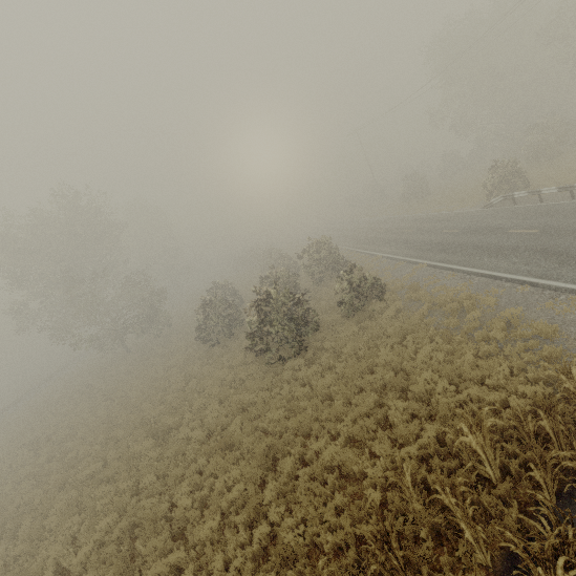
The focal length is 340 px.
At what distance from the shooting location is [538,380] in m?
8.52

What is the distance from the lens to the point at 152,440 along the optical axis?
47.7 feet

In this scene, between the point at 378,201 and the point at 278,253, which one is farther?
the point at 378,201

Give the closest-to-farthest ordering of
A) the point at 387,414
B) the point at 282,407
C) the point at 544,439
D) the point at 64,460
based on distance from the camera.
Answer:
1. the point at 544,439
2. the point at 387,414
3. the point at 282,407
4. the point at 64,460

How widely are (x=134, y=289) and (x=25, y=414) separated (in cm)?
1576

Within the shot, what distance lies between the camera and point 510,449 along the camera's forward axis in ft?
21.9

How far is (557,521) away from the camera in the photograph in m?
4.74

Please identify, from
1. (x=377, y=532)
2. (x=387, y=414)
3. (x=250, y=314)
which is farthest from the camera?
(x=250, y=314)

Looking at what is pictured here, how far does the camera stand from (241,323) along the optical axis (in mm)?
24548

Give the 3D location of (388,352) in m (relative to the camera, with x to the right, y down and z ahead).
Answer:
(3.74, 2.39, 12.57)

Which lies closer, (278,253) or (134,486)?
(134,486)

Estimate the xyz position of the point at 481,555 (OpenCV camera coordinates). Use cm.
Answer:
(323, 448, 568)

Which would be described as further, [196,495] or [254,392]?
[254,392]

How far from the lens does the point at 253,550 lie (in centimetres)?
764

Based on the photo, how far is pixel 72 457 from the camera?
18224mm

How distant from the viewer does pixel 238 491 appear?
9720 millimetres

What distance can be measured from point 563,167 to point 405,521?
27.8 metres

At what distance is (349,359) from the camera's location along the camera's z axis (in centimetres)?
1305

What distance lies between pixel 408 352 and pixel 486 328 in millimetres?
2610
